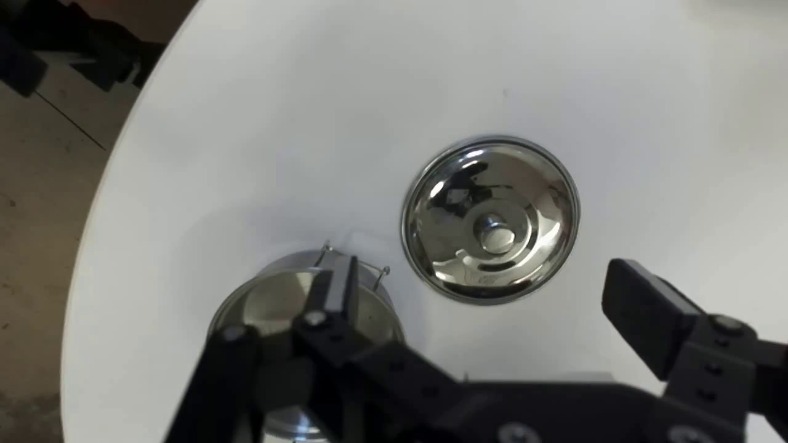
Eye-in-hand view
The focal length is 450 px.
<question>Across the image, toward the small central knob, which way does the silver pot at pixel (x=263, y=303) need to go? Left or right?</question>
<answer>right</answer>
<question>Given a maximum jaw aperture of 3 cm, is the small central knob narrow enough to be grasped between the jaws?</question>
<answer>yes</answer>
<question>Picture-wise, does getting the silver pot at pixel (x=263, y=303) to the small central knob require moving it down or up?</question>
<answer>up</answer>
